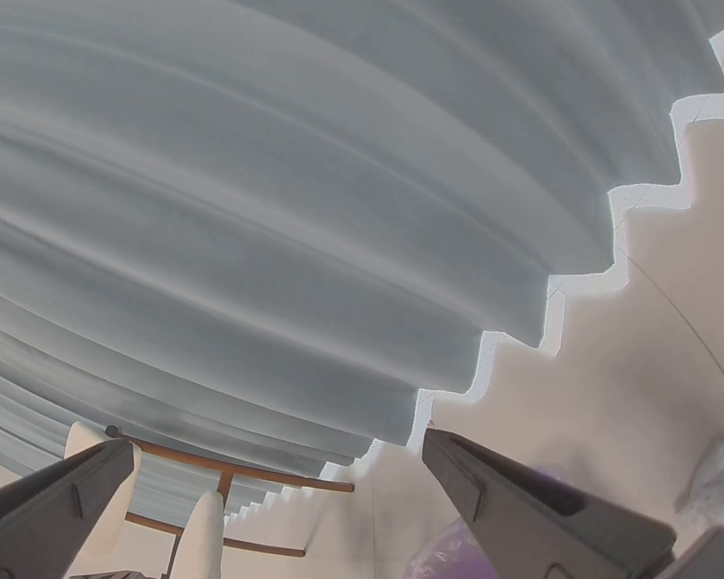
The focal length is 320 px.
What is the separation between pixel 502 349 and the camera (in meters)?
0.653

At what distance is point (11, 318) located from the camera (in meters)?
0.441

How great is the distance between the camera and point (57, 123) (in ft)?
0.809

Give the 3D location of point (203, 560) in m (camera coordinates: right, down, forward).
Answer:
(-0.253, 0.496, 0.412)

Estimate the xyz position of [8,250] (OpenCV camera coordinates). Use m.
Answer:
(-0.698, -0.081, 0.383)

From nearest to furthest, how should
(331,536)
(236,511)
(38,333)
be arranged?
(38,333), (331,536), (236,511)

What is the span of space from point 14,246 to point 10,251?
0.014 metres

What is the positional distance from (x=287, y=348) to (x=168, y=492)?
135.9 centimetres

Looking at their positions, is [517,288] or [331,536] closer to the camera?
[517,288]

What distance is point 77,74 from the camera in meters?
0.246

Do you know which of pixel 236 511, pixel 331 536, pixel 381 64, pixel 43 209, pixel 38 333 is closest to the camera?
pixel 381 64

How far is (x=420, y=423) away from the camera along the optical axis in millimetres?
765

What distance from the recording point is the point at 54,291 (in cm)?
43.0

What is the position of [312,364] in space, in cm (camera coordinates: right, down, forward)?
(-10.1, 16.0, 66.5)

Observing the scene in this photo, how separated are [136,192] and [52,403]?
0.851 metres

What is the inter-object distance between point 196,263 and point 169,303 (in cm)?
17.4

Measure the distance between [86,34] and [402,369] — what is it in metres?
0.737

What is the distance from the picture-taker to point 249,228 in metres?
0.481

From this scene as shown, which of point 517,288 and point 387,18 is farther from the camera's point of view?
point 517,288

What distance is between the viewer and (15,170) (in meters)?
0.301

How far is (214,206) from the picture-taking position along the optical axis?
45.6 centimetres

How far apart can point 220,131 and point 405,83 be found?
219 millimetres

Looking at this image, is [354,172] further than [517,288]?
No
